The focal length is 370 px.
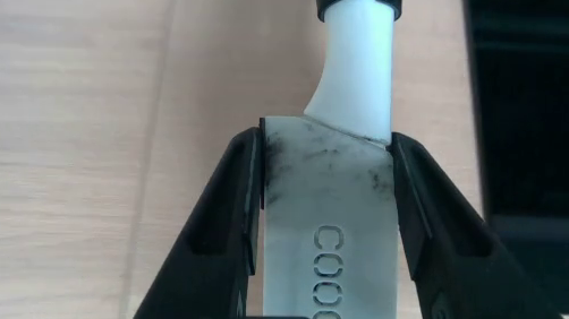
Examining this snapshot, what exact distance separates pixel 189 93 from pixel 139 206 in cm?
8.2

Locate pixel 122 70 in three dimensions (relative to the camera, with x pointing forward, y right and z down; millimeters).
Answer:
(259, -112, -62)

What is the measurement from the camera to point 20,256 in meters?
0.222

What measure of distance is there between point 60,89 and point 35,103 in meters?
0.018

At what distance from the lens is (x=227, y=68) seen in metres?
0.262

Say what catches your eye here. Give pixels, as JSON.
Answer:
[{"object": "pale blade", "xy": [328, 216]}]

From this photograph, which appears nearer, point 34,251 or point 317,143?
point 317,143

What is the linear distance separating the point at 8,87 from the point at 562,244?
378 mm

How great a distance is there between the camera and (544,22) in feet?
0.865

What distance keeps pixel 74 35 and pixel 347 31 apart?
0.227 m

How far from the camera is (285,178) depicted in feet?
0.407

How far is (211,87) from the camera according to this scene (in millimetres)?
257

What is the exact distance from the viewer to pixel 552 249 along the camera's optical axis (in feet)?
0.738

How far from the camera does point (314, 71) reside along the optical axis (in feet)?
0.856

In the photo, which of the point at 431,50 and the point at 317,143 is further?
the point at 431,50

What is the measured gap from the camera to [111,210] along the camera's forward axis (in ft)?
0.755

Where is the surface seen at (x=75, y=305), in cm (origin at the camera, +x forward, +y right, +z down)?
(21.4, -11.9, 8.3)
